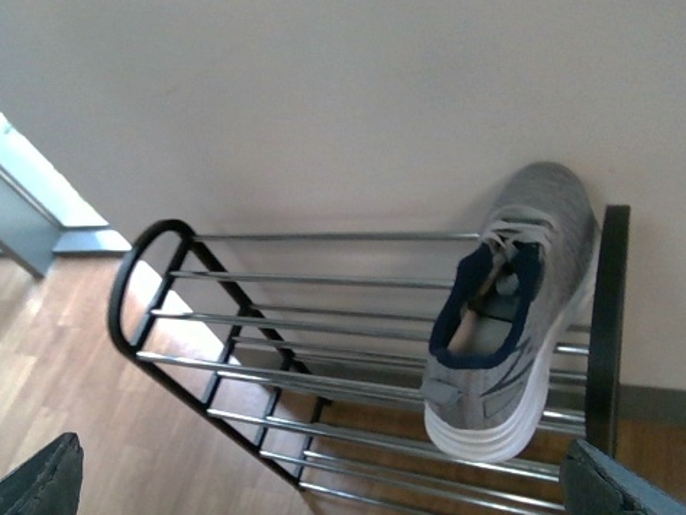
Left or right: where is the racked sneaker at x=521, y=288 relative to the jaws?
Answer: right
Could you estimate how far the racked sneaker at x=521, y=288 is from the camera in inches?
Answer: 15.0 inches
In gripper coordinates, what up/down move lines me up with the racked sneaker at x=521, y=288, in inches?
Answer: down: 4.0 inches
